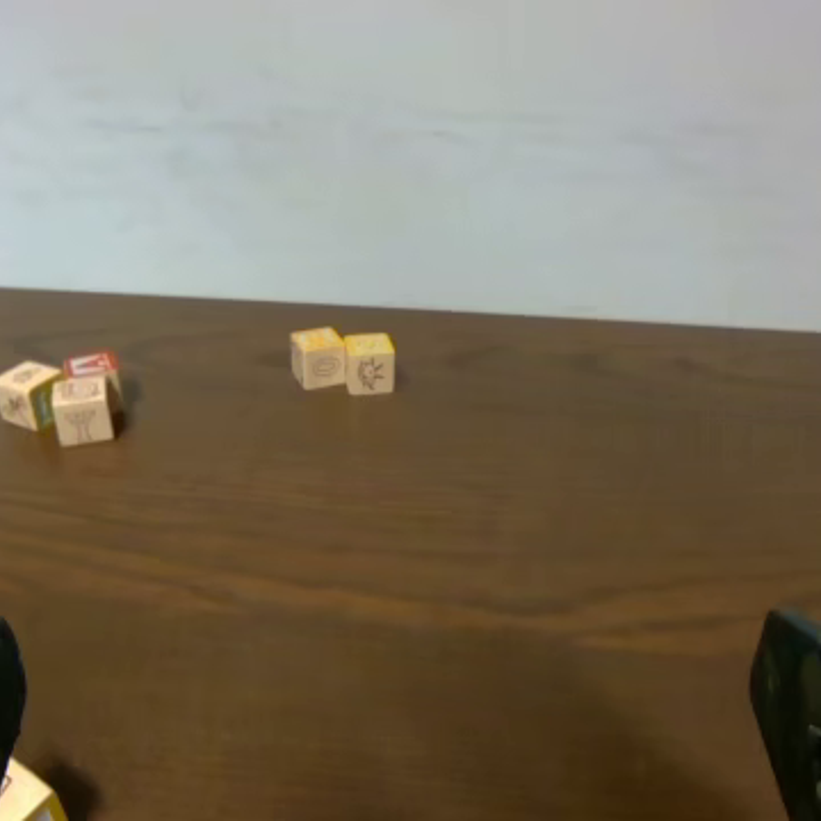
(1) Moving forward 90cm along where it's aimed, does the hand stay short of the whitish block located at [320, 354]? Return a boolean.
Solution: false
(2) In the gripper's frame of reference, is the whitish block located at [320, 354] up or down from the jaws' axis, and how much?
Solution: down: 9.4cm
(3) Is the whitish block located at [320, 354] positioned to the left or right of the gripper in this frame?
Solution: left
